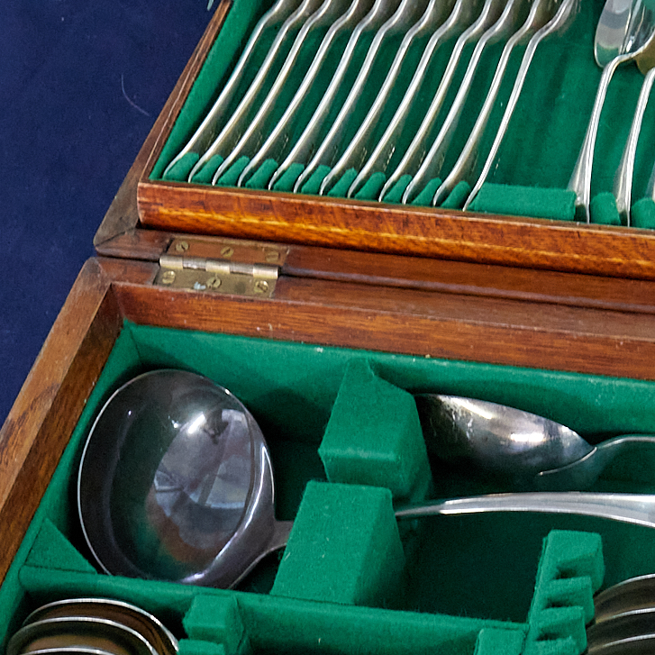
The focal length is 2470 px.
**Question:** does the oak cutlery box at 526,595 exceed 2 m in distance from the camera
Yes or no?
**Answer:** no

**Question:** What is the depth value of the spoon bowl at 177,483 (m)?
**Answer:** approximately 0.902 m

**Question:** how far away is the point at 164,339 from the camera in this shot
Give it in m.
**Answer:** approximately 0.922 m

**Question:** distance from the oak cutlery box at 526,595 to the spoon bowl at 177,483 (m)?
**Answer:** approximately 0.134 m

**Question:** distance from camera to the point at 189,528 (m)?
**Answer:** approximately 0.904 m

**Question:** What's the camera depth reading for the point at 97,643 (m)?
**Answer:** approximately 0.831 m

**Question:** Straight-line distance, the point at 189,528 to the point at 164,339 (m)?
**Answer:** approximately 0.074 m

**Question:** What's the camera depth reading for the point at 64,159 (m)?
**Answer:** approximately 1.051 m

